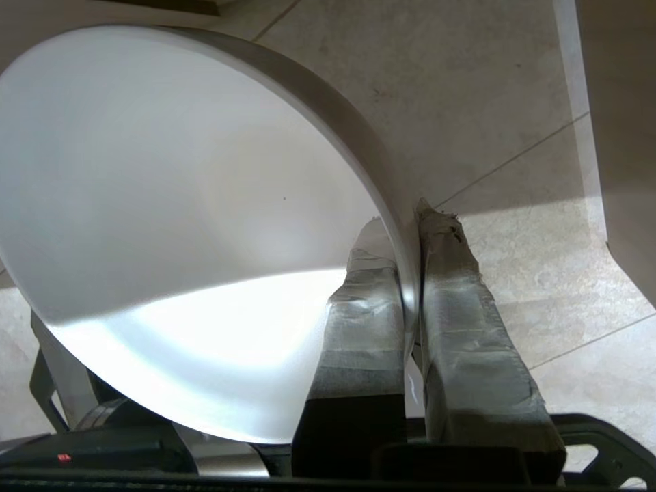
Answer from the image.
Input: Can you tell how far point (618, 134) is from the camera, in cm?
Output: about 43.6 centimetres
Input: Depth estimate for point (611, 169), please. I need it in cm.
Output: about 48.9 centimetres
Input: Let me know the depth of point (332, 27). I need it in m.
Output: about 0.571 metres
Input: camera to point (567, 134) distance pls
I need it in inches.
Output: about 21.4 inches
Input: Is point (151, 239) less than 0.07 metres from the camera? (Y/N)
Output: N
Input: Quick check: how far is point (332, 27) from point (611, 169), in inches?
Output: about 15.3 inches
